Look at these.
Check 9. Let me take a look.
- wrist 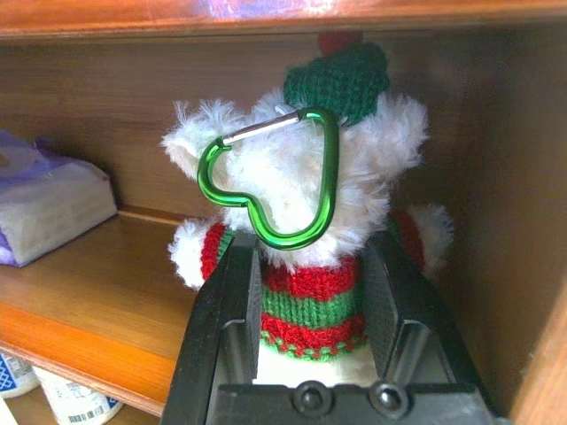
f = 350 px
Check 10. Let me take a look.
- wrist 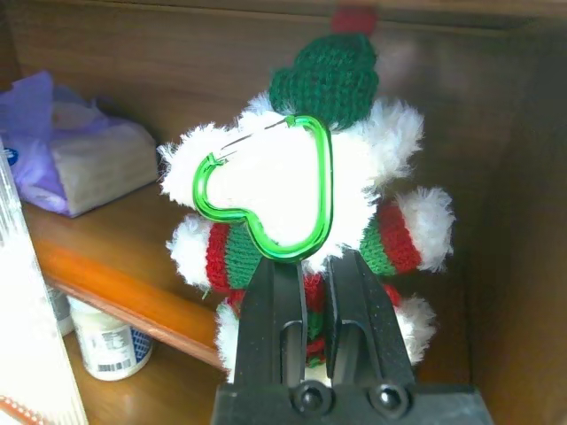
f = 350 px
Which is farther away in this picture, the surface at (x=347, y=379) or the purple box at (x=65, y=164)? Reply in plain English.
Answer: Of the surface at (x=347, y=379) and the purple box at (x=65, y=164), the camera is farther from the purple box at (x=65, y=164).
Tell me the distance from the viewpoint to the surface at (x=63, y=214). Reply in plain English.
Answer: The distance from the camera to the surface at (x=63, y=214) is 312 mm.
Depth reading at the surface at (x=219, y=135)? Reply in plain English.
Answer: The picture puts the surface at (x=219, y=135) at a depth of 105 mm.
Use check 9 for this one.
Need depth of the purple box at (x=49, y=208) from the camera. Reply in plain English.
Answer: From the lens, the purple box at (x=49, y=208) is about 308 mm away.
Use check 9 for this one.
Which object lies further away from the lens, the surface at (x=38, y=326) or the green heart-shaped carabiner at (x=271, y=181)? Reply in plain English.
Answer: Out of the surface at (x=38, y=326) and the green heart-shaped carabiner at (x=271, y=181), the one further from the camera is the surface at (x=38, y=326).
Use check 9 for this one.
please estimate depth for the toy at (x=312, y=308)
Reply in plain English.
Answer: The toy at (x=312, y=308) has a depth from the camera of 98 mm.
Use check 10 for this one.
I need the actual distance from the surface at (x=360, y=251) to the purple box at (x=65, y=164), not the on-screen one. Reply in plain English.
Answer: Straight-line distance, the surface at (x=360, y=251) to the purple box at (x=65, y=164): 290 mm.
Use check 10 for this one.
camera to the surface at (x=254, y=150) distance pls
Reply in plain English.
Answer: The surface at (x=254, y=150) lies at roughly 101 mm from the camera.
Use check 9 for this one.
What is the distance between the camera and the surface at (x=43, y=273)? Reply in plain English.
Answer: Along the camera's viewing axis, the surface at (x=43, y=273) is 276 mm out.
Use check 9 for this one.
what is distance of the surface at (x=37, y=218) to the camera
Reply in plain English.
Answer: Judging by eye, the surface at (x=37, y=218) is 299 mm from the camera.
